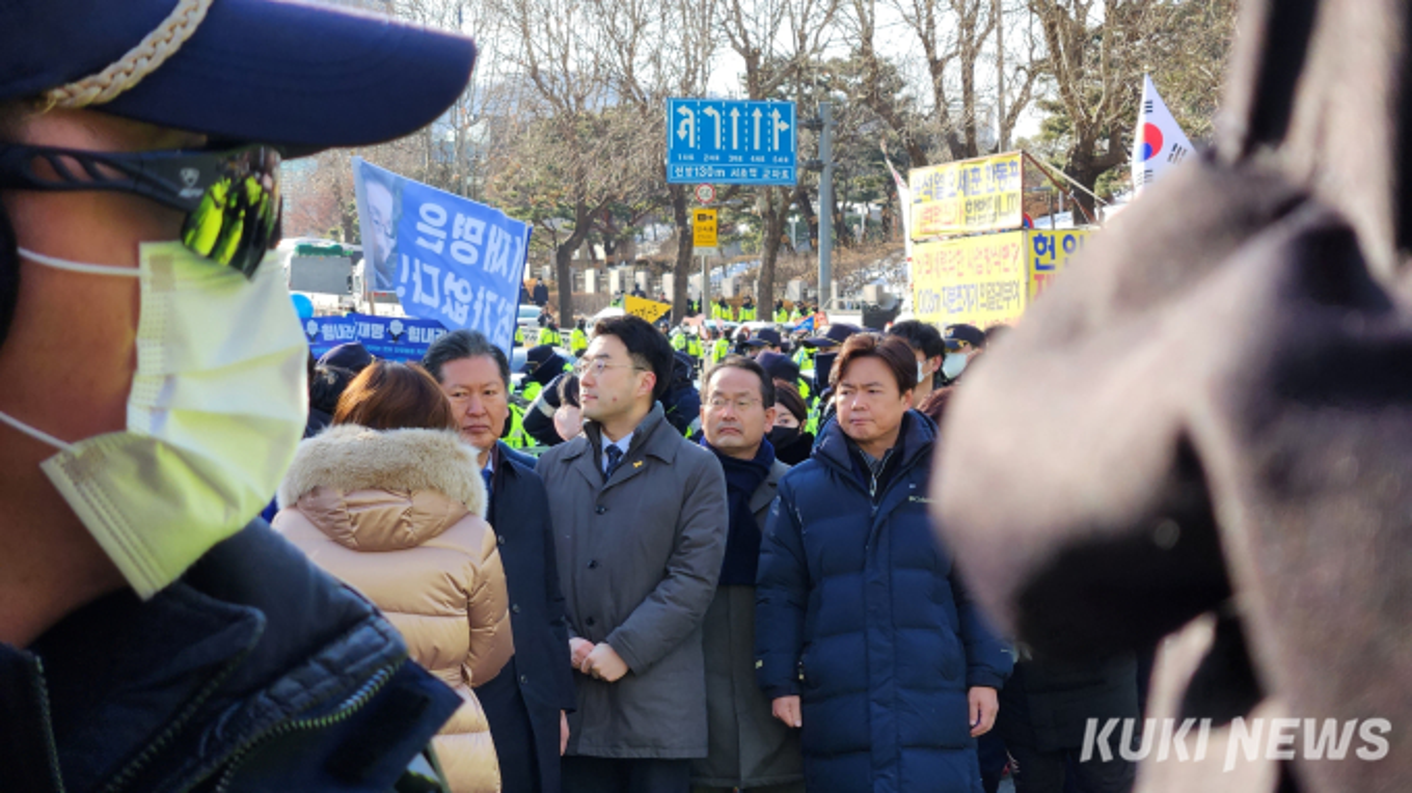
Can you tell me which is farther away, the scarf or the fur-trimmed hood? the scarf
What is the longest dimension of the dark winter coat at pixel x=640, y=584? 84 centimeters
How long is the fur-trimmed hood at its longest point? 41 centimeters
